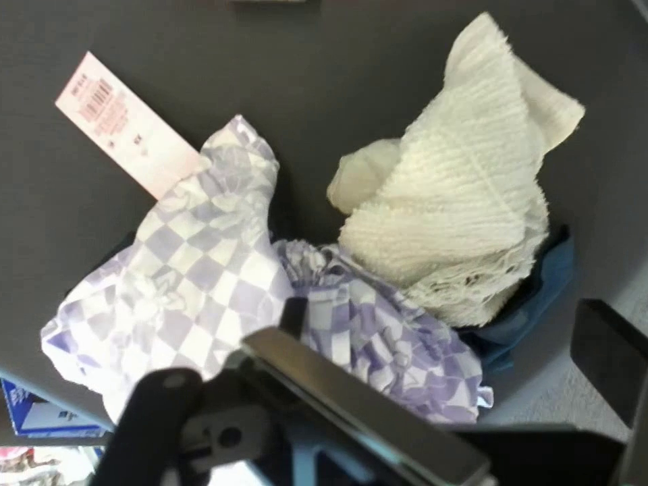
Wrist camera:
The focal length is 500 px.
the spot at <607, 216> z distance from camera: 31.7 cm.
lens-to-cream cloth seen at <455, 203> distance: 22.4 cm.
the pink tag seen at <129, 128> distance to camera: 30.8 cm.
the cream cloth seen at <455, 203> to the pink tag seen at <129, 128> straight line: 20.4 cm.
